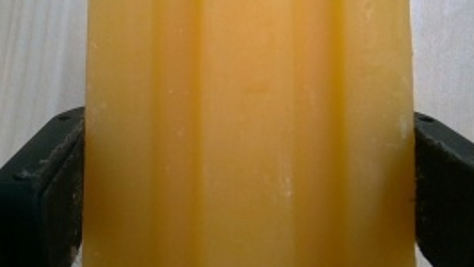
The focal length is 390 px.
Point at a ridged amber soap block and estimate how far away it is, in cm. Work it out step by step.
Pixel: (250, 171)
Edge pixels: (86, 125), (410, 125)
Size in pixels = 410 − 86 = 324 px
Actual size ≈ 6.6 cm
Distance = focal length × actual size / size in pixels = 390 × 6.6 / 324 = 7.9 cm
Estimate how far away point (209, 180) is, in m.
0.07
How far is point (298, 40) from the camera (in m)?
0.08
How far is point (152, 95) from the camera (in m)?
0.08
